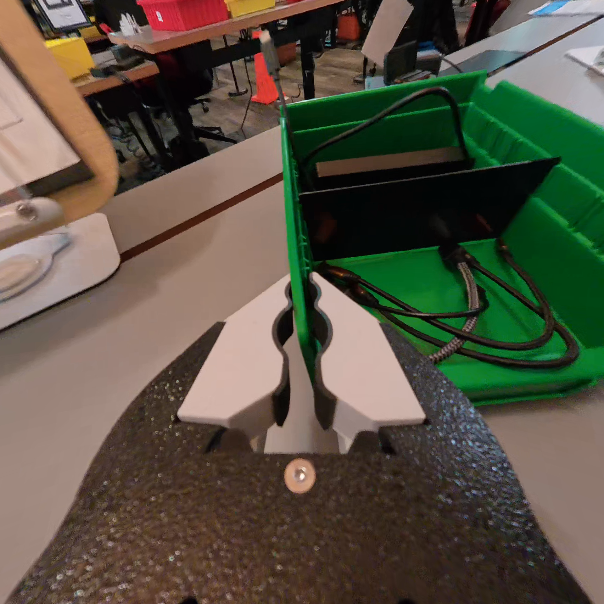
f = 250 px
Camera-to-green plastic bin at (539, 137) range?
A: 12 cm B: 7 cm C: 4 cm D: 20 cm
D
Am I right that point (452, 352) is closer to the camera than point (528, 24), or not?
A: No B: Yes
B
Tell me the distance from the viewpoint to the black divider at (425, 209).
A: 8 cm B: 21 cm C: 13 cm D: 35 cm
B
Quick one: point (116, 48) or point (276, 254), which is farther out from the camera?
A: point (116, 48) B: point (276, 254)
A
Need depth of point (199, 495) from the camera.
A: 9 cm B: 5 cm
B
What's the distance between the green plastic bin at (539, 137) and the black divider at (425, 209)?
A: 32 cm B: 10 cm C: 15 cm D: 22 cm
B
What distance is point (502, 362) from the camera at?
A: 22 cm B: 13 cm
B
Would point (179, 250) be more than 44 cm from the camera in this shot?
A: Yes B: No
B
